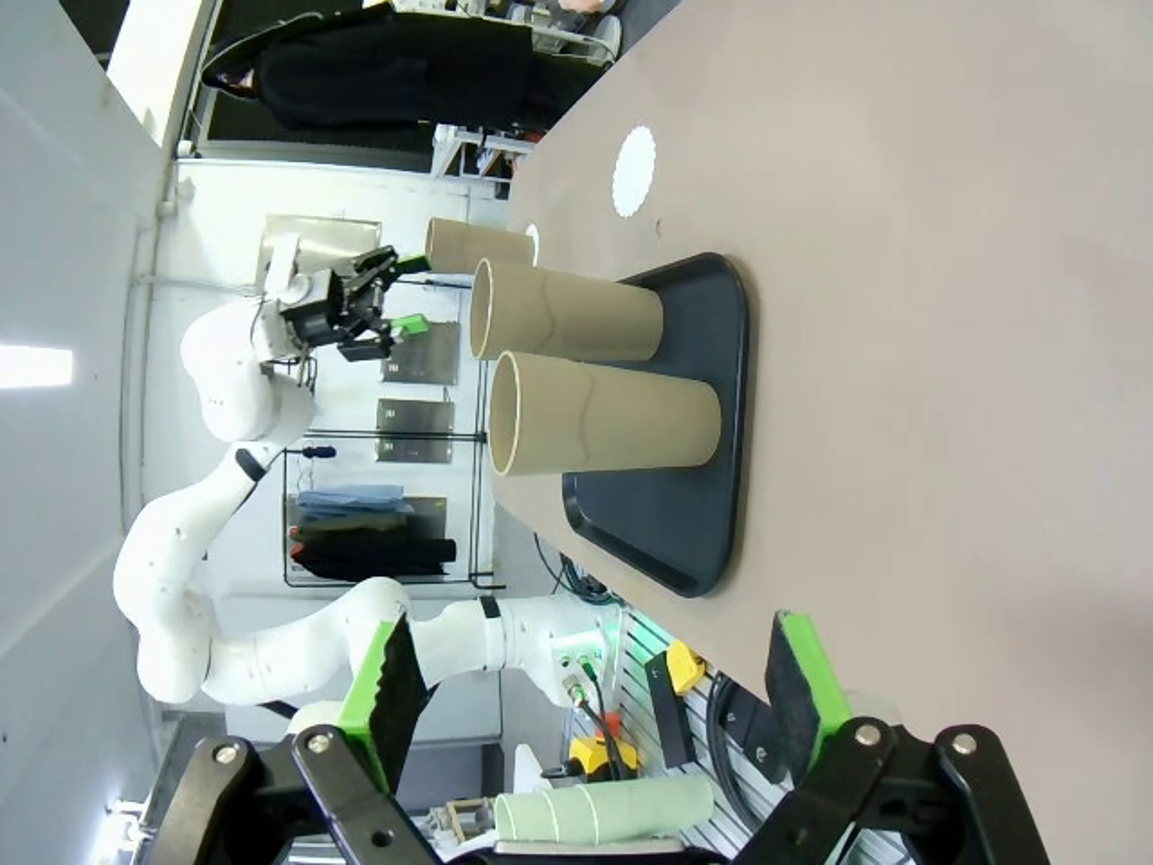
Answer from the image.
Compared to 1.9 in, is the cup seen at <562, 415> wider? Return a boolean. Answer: True
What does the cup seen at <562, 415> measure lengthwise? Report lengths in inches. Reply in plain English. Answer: Approximately 6.7 in.
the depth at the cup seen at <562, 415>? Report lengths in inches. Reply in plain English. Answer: I'd estimate 16.5 in.
